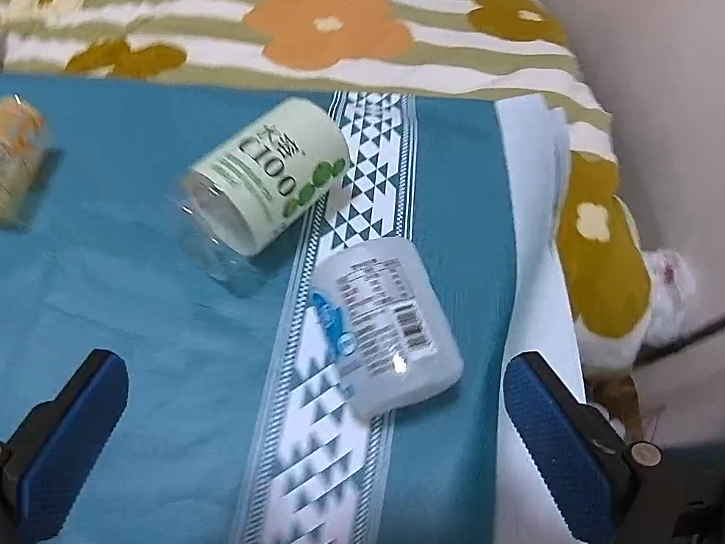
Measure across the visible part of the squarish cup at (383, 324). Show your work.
Physical size ≈ 5.5 cm
Edges: (330, 345), (439, 303)
Size in the image = √((439 - 330)² + (345 - 303)²) = 117 px
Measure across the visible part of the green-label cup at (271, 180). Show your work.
Physical size ≈ 6.1 cm
Edges: (233, 136), (302, 216)
Size in the image = √((302 - 233)² + (216 - 136)²) = 106 px
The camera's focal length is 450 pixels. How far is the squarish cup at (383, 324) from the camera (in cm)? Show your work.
Distance = focal length · physical size / size in the image = 450 · 5.5 / 117 = 21.2 cm
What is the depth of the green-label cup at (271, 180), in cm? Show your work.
Distance = focal length · physical size / size in the image = 450 · 6.1 / 106 = 25.9 cm
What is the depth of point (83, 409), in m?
0.084
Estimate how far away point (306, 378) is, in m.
0.238
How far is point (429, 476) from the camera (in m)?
0.207
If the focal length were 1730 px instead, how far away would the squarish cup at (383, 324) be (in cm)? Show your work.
Distance = focal length · physical size / size in the image = 1730 · 5.5 / 117 = 81.3 cm
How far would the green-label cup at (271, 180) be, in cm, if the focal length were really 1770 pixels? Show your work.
Distance = focal length · physical size / size in the image = 1770 · 6.1 / 106 = 101.9 cm
